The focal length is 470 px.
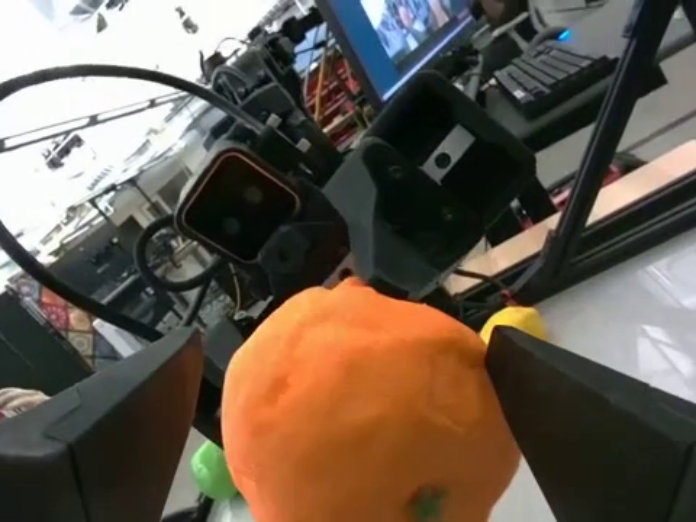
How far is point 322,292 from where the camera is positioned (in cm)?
11.1

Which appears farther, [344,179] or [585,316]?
[585,316]

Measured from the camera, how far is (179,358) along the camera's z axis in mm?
87

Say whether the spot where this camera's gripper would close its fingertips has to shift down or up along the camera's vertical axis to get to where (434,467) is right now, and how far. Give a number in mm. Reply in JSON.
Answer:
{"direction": "down", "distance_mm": 22}

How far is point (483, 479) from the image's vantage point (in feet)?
0.33

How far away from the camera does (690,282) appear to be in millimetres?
436

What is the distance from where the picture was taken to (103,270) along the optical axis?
12.332 feet

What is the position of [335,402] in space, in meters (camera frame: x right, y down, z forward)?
(-0.003, 0.028, 0.094)

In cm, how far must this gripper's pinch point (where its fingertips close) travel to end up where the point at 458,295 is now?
50.4

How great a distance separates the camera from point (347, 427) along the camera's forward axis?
9.3 cm

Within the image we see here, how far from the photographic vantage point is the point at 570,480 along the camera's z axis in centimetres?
8.3

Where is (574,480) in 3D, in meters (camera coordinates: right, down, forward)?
(0.038, 0.037, 0.082)

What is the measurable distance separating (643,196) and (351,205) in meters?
0.53

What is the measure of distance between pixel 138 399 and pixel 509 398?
73 millimetres

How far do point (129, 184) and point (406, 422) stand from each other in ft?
17.61

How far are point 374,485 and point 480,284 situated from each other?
525 mm

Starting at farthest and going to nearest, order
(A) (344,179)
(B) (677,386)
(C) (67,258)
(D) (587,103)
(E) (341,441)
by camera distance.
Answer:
(C) (67,258), (D) (587,103), (B) (677,386), (A) (344,179), (E) (341,441)

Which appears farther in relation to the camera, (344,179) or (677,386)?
(677,386)

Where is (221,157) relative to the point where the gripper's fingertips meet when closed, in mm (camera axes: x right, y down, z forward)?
(-53, -63, 83)

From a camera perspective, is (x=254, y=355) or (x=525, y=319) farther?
(x=525, y=319)

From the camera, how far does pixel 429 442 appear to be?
96 millimetres

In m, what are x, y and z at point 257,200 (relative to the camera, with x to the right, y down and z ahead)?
(-0.040, -0.026, 0.204)

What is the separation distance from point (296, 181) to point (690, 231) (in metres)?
0.45

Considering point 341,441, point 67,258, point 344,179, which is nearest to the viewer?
point 341,441

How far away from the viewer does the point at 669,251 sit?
48.1cm

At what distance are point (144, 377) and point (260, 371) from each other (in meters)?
0.03

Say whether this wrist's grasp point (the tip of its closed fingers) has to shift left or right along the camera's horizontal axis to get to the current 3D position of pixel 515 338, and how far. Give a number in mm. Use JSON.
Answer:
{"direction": "right", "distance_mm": 35}
